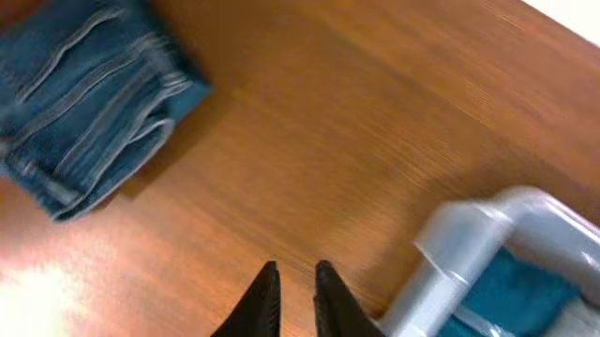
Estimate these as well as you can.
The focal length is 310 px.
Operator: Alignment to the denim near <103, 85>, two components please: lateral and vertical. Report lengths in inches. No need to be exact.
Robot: 8 left and 1 up
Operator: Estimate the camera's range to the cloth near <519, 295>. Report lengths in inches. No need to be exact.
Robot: 11
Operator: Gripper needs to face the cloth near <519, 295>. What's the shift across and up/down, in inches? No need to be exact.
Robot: 8 right and 6 down
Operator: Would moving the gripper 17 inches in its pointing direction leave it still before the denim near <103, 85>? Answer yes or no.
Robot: No
